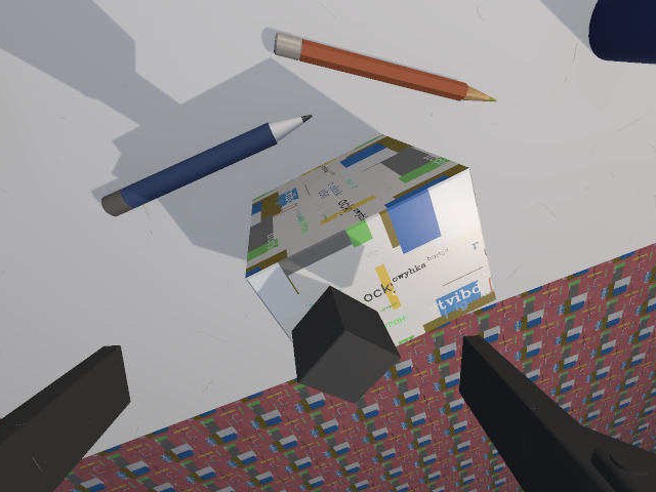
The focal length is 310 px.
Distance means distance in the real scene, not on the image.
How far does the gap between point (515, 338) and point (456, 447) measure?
0.761m

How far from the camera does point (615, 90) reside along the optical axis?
0.692ft

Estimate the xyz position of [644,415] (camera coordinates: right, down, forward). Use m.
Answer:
(1.921, 1.036, 1.885)

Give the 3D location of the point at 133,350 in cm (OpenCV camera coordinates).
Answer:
(-14.9, 8.0, 23.3)

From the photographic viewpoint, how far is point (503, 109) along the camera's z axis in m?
0.202

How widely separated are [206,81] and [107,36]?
47mm

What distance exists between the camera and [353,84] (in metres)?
0.179

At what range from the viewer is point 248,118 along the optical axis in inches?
6.94

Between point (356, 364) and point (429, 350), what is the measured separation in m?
1.274

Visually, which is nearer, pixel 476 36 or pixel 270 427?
pixel 476 36

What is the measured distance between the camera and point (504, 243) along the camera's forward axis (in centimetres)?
25.3

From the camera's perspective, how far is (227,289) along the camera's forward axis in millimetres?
224

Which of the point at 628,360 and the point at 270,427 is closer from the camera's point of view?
the point at 270,427

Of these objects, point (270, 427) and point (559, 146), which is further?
point (270, 427)

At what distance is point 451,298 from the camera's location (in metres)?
0.139

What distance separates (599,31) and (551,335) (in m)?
1.527

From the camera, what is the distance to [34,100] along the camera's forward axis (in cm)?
15.4
